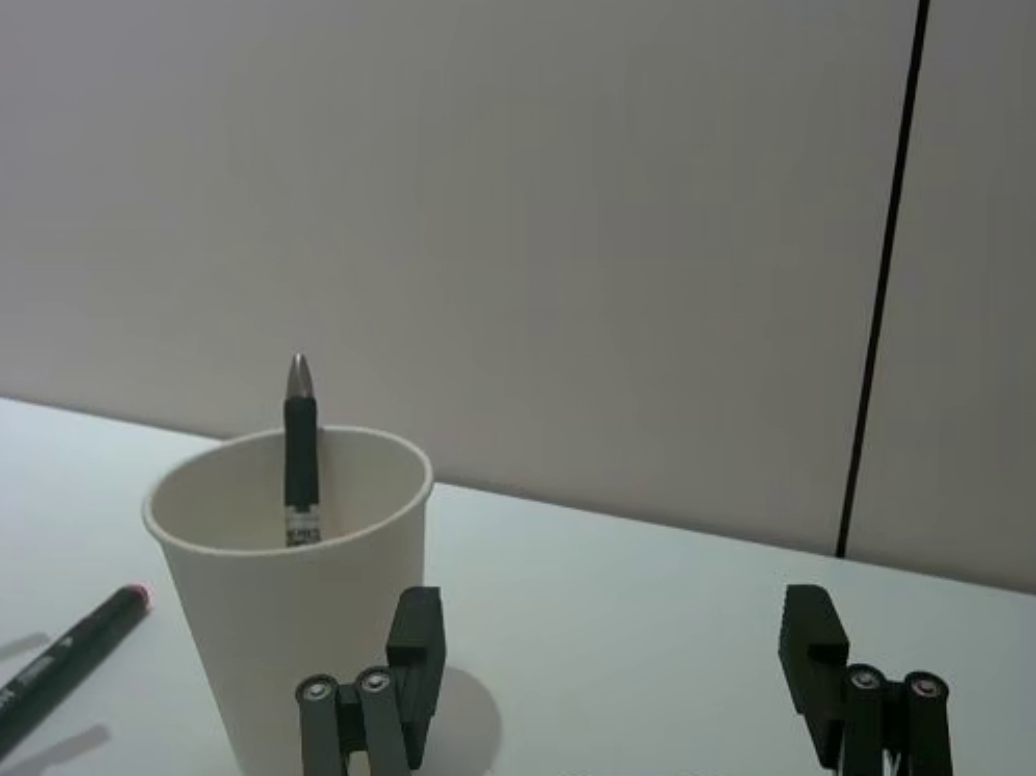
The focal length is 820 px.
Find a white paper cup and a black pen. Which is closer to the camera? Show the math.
White paper cup: pixel (281, 614), depth ≈ 22.9 cm
Black pen: pixel (5, 718), depth ≈ 30.0 cm
Depths: 22.9 < 30.0
Closer: white paper cup
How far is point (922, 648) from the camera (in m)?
0.365
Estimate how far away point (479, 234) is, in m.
0.445
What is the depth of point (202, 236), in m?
0.516
